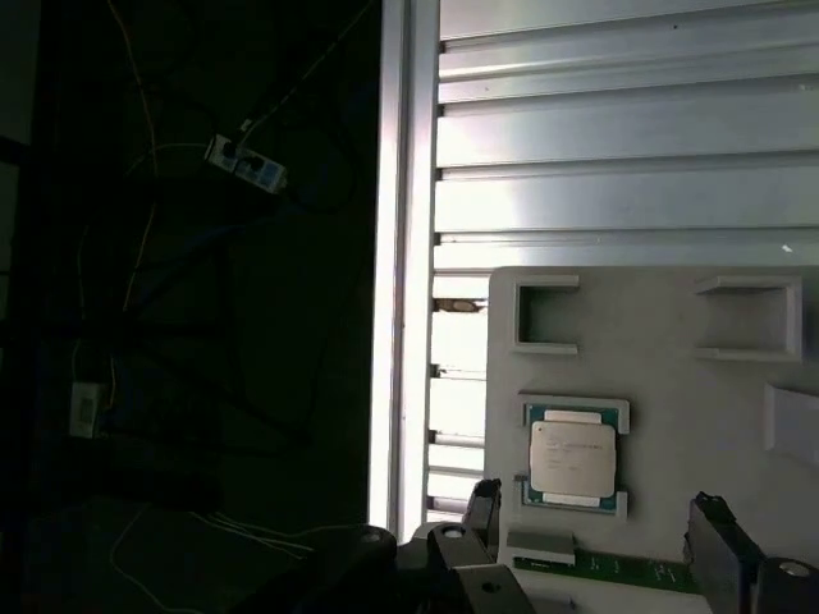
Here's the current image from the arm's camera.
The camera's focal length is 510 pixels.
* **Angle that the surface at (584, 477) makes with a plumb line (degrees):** 87 deg
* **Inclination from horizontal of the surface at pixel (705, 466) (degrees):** 3 deg
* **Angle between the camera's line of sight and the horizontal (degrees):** 74 deg
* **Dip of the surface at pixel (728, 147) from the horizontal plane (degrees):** 0 deg
